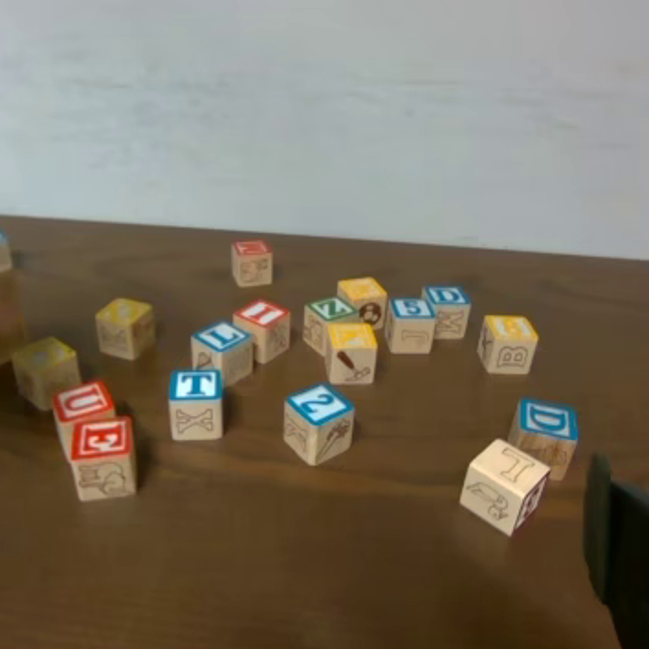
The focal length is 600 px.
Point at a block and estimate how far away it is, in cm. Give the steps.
Location: (505, 473)
Edge pixels: (483, 518), (522, 453)
Size in the image = √((522 − 483)² + (518 − 453)²) = 76 px
True size ≈ 3.9 cm
Distance from the camera = focal length × true size / size in the image = 600 × 3.9 / 76 = 30.8 cm
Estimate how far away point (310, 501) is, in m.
0.32
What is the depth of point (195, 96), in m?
0.56
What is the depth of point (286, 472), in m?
0.34
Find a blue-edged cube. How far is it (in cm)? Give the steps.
Location: (197, 385)
Edge pixels: (196, 371), (196, 439)
Size in the image = 439 − 371 = 68 px
True size ≈ 4.0 cm
Distance from the camera = focal length × true size / size in the image = 600 × 4.0 / 68 = 35.3 cm
